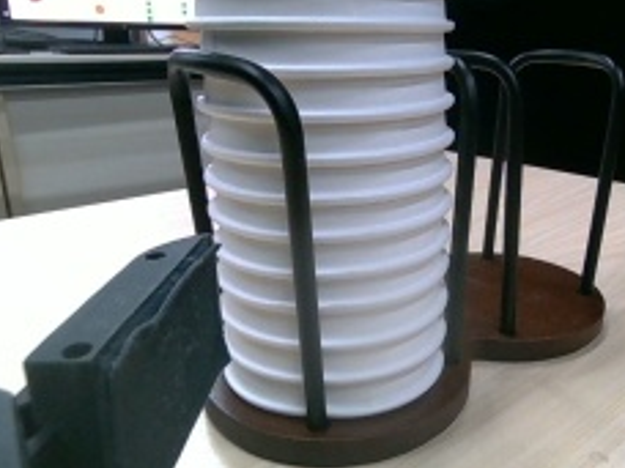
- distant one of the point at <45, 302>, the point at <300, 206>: The point at <45, 302>.
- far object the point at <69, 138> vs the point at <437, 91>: The point at <69, 138>.
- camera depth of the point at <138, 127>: 1.578 meters.
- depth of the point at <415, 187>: 0.185 meters.
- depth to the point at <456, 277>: 0.224 meters.
